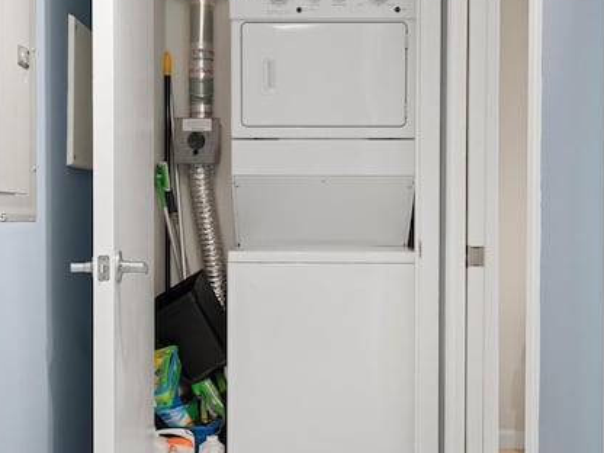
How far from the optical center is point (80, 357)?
2.33 metres

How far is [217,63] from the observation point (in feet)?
11.1

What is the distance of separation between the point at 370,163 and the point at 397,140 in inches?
4.6

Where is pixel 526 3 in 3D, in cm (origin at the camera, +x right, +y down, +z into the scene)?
(93, -92, 350)

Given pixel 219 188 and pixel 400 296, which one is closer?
pixel 400 296

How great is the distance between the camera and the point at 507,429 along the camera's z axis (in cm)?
364

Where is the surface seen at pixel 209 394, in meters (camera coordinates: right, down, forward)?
(-0.33, 0.59, 2.99)

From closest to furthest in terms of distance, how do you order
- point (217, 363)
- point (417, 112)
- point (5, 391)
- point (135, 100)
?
1. point (5, 391)
2. point (135, 100)
3. point (417, 112)
4. point (217, 363)

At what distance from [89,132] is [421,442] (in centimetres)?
131

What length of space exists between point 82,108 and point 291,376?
1.08 meters

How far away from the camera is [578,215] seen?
1185mm

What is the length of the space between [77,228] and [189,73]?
3.68ft

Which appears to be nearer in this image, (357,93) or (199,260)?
(357,93)

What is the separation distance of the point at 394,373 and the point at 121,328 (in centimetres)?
112

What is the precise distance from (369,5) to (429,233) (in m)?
0.84

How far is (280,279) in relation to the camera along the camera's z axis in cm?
272

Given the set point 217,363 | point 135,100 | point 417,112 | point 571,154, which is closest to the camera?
point 571,154

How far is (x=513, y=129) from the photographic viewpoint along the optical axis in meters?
3.58

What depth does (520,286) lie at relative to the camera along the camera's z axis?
11.9 ft

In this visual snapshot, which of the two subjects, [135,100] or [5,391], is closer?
[5,391]

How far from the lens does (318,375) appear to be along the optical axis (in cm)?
272

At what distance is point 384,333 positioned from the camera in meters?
2.70

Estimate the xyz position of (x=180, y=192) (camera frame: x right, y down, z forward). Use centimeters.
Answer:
(-48, -14, 335)
